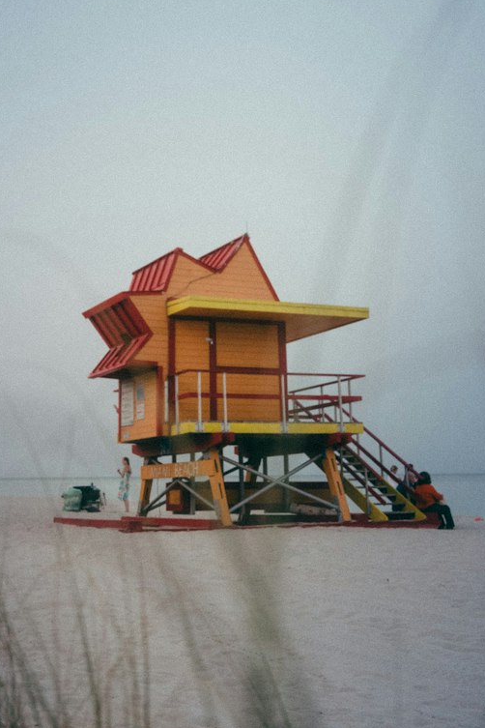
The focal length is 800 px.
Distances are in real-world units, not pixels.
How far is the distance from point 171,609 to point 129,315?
15332 mm

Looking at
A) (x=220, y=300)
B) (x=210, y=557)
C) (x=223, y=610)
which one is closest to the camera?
(x=223, y=610)

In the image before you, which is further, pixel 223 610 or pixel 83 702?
pixel 223 610

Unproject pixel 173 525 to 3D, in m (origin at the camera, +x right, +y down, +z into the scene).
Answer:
(-1.53, 3.53, 17.79)

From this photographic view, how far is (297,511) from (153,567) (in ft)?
29.7

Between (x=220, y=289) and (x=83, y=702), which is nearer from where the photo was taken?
(x=83, y=702)

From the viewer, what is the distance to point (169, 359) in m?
18.2

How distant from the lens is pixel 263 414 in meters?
18.8

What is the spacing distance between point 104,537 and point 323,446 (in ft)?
18.9

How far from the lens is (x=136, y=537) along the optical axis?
586 inches

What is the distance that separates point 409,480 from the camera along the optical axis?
21.1 m

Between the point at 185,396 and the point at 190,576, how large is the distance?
25.1 feet

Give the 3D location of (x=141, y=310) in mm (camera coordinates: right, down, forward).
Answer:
(-2277, -1154, 17851)

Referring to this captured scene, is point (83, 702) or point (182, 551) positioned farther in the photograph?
point (182, 551)

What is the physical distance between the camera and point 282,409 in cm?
1836

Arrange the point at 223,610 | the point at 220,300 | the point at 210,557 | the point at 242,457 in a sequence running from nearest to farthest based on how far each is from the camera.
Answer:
the point at 223,610
the point at 210,557
the point at 220,300
the point at 242,457

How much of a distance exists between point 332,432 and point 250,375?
2259 millimetres

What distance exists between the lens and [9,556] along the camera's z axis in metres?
10.6

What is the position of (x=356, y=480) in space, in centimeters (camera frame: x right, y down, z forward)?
(286, 295, 2091)

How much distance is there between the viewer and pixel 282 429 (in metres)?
17.7

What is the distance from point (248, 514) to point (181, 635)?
12053mm

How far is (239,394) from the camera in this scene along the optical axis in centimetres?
1847

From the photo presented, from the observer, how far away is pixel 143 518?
18.5 metres
